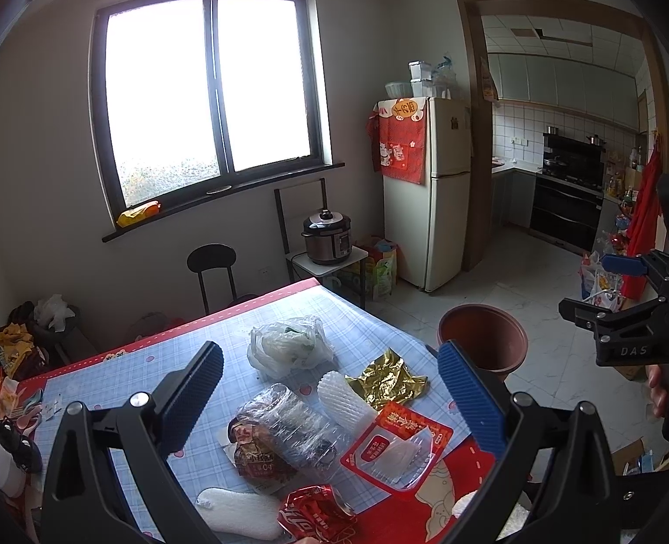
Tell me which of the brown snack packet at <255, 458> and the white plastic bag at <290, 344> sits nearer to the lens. brown snack packet
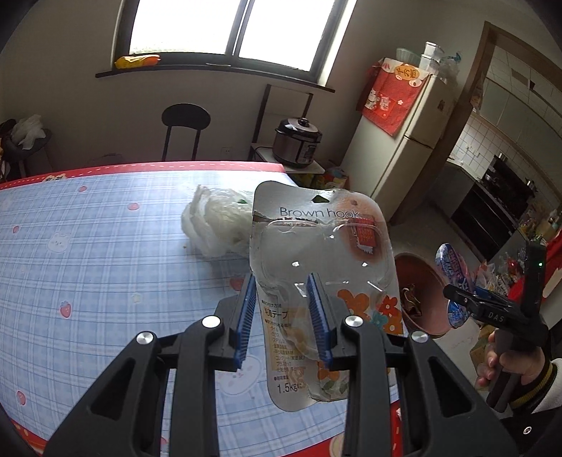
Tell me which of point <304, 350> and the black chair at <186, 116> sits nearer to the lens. point <304, 350>
